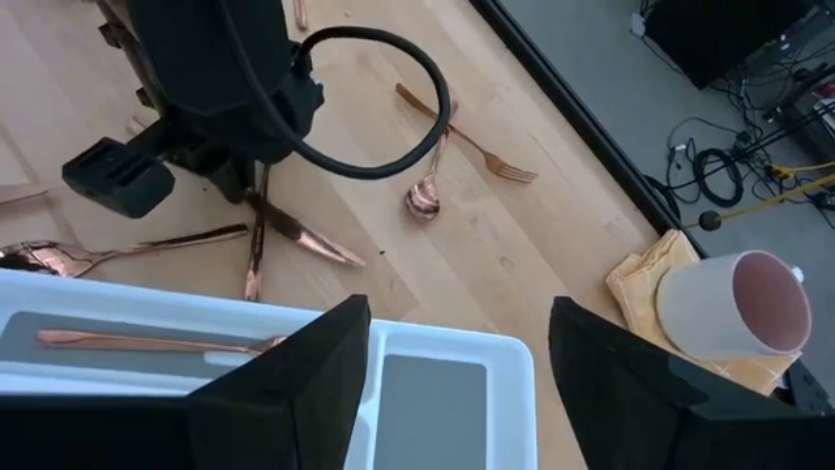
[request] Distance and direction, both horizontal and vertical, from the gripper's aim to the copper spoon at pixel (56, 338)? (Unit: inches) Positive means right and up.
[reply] -9.9, -4.2
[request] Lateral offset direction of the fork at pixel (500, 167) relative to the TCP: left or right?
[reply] right
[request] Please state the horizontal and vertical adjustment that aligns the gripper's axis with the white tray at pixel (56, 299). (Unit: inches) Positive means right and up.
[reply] -9.4, -2.9
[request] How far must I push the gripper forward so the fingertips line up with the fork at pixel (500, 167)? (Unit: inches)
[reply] 14.0
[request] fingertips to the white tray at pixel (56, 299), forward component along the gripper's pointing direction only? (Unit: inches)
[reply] 5.4
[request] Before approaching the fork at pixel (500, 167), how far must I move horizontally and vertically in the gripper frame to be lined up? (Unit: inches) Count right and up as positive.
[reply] 3.0, -1.3
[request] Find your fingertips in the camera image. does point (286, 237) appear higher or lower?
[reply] higher
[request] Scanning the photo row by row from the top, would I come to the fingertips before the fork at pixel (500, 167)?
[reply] no
